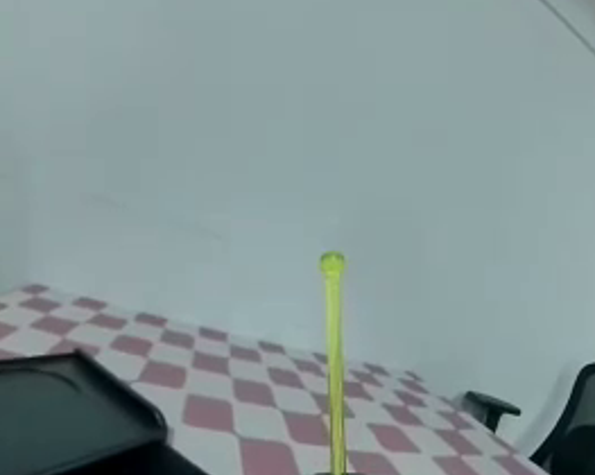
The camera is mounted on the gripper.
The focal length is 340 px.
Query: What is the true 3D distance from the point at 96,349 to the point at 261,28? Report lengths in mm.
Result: 756 millimetres
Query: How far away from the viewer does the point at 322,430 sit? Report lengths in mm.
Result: 422 millimetres
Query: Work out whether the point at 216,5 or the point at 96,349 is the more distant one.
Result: the point at 216,5
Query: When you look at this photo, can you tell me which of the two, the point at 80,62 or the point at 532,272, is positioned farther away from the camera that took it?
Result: the point at 532,272
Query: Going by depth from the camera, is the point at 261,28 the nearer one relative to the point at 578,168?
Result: yes
